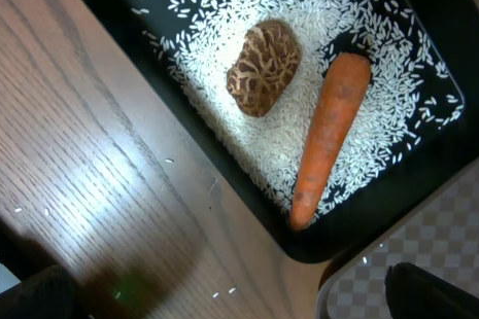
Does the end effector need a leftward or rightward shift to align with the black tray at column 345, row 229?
Right.
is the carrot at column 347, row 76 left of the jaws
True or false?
False.
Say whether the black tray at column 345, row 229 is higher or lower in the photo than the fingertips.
Higher.
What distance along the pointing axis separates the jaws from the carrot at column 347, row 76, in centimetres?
15.3 centimetres.
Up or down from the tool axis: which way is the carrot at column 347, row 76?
Up.
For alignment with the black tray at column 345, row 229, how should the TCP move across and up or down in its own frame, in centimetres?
Right: 9.1 centimetres, down: 8.9 centimetres.
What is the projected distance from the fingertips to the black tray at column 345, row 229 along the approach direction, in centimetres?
14.2 centimetres.
